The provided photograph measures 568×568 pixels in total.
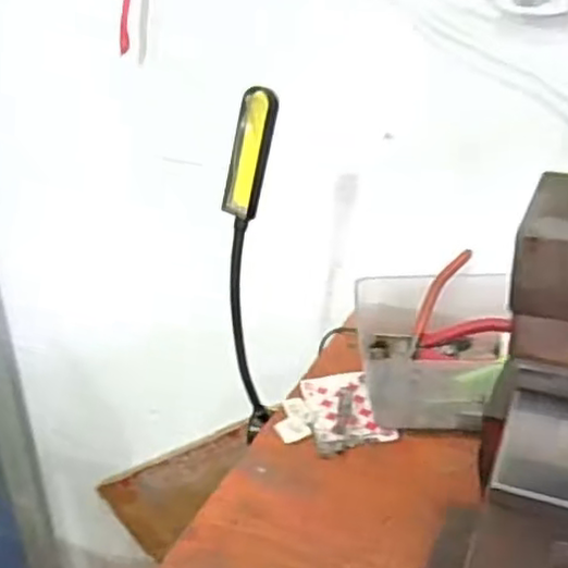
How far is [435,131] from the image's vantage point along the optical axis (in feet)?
2.006

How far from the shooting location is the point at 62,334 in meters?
1.041

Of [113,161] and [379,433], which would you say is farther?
[113,161]

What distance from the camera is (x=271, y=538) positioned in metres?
0.446

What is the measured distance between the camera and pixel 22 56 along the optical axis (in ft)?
2.969

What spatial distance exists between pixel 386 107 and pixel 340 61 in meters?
0.056

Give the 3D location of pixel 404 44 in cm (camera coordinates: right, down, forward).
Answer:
(9.6, -19.2, 57.6)

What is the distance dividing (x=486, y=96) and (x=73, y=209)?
0.633 m

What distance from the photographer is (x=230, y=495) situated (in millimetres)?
471

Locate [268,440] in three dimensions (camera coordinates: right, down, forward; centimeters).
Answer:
(-1.2, 11.3, 52.7)

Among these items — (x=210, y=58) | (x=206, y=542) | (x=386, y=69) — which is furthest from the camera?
(x=210, y=58)

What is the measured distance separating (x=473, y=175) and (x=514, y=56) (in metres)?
0.107

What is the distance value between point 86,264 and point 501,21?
2.278 feet

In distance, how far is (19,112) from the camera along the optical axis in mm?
934

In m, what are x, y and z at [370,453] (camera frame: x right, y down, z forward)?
(0.060, 0.119, 0.514)

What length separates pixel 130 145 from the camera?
100.7 cm

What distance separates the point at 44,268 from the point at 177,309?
22.3 cm

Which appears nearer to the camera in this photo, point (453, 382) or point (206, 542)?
point (206, 542)

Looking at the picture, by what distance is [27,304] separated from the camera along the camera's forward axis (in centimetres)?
99.8

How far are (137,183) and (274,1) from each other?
0.481m

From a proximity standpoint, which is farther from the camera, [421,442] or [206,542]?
[421,442]

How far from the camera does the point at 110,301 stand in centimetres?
107.5

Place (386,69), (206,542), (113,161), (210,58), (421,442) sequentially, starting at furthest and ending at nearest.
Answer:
(113,161)
(210,58)
(386,69)
(421,442)
(206,542)
